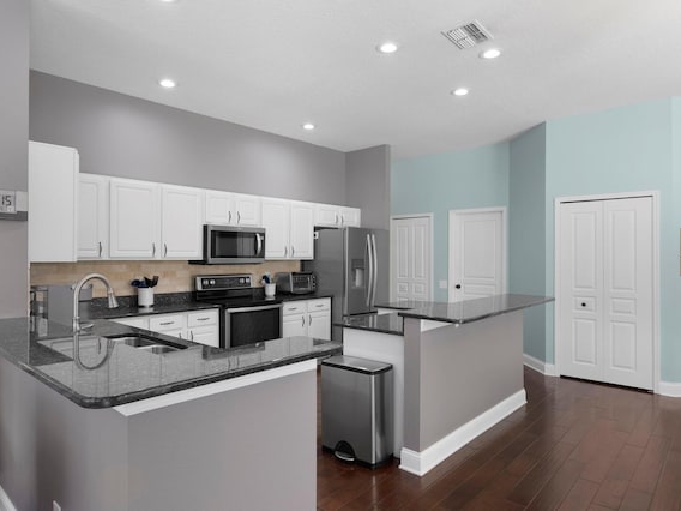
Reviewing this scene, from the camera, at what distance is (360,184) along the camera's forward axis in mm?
6531

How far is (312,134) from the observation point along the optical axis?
5.77 meters

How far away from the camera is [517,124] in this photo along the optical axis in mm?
5344

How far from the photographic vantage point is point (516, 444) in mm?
3316

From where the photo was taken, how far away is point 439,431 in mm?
3096

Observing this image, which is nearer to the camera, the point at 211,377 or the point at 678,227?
the point at 211,377

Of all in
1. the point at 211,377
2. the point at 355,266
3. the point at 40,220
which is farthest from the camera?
the point at 355,266

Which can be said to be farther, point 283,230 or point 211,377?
point 283,230

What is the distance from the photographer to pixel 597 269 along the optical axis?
4.97m

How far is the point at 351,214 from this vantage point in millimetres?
6414

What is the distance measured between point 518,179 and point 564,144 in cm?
84

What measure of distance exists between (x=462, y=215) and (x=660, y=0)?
4.07 m

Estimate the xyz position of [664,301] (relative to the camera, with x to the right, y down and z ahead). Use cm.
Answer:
(333, 47, 456)

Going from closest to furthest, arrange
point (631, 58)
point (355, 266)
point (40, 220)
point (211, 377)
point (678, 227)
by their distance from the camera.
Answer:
point (211, 377) < point (40, 220) < point (631, 58) < point (678, 227) < point (355, 266)

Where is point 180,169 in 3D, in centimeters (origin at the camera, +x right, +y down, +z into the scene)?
(-173, -93, 479)

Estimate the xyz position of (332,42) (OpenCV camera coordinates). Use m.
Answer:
(-0.06, -1.59, 3.32)

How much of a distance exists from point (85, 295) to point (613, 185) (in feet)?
17.2

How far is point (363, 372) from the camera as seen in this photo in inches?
117

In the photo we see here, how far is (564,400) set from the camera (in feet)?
14.3

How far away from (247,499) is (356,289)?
425cm

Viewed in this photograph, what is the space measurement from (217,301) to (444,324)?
2735 millimetres

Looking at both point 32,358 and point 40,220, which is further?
point 40,220

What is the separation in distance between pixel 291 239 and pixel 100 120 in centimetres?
243
